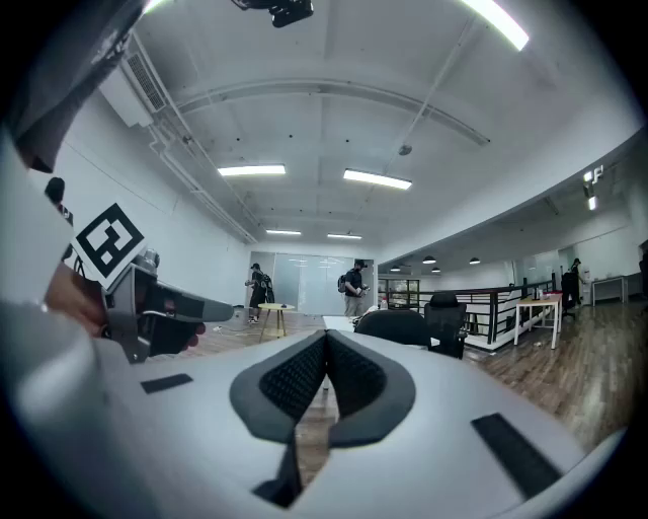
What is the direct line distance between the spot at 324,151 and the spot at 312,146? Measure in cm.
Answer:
28 cm.
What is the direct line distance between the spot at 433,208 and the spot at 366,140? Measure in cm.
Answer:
231 cm.
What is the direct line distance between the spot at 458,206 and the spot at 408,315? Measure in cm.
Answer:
320 cm.
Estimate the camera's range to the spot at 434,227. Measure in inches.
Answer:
128 in.
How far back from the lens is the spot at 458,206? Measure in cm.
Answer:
251 cm.
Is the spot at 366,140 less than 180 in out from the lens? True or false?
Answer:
True.
